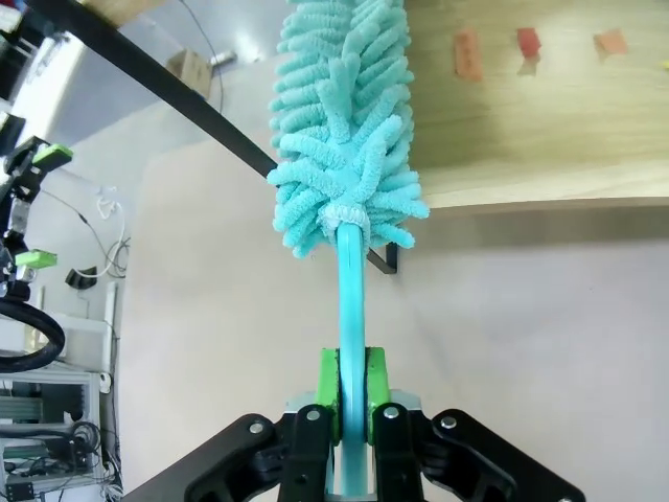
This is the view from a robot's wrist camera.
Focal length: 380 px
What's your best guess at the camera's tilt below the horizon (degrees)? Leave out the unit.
65
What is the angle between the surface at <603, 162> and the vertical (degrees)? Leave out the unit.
90
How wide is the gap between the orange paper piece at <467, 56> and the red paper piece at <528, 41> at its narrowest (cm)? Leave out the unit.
3
